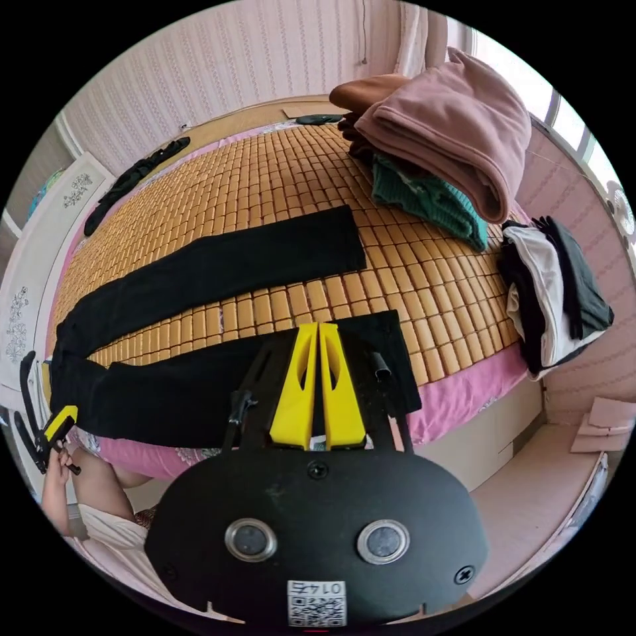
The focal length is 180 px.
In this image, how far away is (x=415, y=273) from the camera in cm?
21.7

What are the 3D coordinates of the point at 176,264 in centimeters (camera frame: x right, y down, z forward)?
(-22.5, -9.3, 23.3)

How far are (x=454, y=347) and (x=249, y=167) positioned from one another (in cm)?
52.5

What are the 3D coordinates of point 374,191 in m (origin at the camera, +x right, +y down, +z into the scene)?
(0.084, -0.199, 0.232)

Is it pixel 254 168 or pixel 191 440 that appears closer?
pixel 191 440

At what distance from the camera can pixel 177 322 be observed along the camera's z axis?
21.4 centimetres

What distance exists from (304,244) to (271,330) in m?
0.12

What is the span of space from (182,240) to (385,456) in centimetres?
40.1

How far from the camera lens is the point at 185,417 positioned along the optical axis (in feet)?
0.57

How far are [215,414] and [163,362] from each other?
108mm

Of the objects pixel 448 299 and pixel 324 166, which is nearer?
pixel 448 299

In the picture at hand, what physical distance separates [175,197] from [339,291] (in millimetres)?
488

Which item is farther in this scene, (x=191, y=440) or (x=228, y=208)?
(x=228, y=208)

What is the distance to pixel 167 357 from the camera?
0.20 meters

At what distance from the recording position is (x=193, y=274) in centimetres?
22.3

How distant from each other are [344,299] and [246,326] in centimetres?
11.9

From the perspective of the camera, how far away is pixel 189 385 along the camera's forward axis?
7.27 inches

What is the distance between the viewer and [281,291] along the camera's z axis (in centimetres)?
21.8

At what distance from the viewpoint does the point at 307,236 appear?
22.8cm

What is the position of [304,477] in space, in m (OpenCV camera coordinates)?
(-0.004, 0.042, 0.041)

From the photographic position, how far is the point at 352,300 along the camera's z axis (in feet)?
0.69
